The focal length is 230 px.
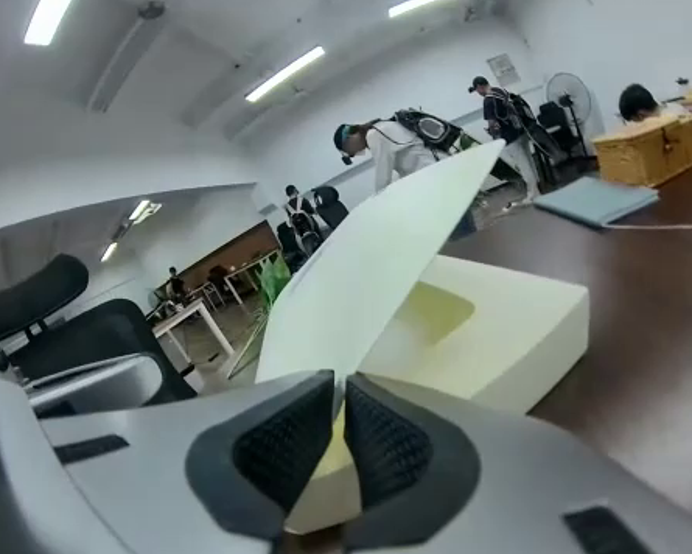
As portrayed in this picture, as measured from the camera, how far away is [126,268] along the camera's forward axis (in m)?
5.04

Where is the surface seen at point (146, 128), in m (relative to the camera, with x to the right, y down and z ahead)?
(-2.570, -1.858, 2.091)

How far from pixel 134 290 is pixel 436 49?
8.84 meters

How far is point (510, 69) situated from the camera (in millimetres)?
2508

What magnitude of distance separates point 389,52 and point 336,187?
2.52 metres

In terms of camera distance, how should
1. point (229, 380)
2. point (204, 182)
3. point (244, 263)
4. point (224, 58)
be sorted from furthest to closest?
point (244, 263), point (204, 182), point (224, 58), point (229, 380)

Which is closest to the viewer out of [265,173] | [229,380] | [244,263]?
[229,380]

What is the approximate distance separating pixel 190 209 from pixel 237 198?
126.6 centimetres

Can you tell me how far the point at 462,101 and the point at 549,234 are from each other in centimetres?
414.4

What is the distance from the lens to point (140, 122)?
78.84 inches

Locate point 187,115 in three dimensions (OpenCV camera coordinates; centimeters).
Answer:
(-244.6, -243.2, 268.1)

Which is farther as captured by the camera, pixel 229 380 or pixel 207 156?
pixel 207 156

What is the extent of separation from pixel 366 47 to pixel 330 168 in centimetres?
209.8

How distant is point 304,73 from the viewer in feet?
9.50

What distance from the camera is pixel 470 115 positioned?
3.11 m

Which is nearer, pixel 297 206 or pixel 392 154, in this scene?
pixel 392 154

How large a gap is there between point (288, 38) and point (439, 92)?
244.5 centimetres

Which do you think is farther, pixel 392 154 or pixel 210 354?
pixel 210 354

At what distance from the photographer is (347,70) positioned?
3.06 m

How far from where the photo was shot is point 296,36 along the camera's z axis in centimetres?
206.4

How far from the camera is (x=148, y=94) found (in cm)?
185.4

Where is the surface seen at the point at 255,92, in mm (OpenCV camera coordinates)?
(-1129, -2293, 2308)

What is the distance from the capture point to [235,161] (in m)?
3.64
